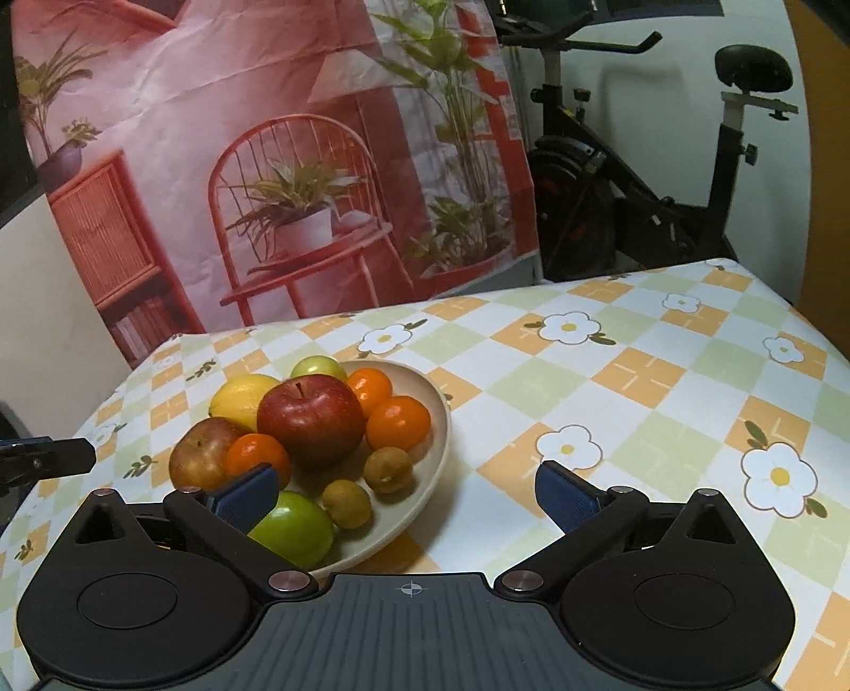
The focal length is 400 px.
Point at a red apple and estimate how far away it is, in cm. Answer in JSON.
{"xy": [311, 413], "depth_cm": 23.2}
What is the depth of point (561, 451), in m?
0.225
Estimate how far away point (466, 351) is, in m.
0.343
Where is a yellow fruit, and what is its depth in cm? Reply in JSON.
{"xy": [237, 399], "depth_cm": 27.2}
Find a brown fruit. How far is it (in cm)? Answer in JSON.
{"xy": [388, 471], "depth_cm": 21.9}
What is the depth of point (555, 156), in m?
1.048
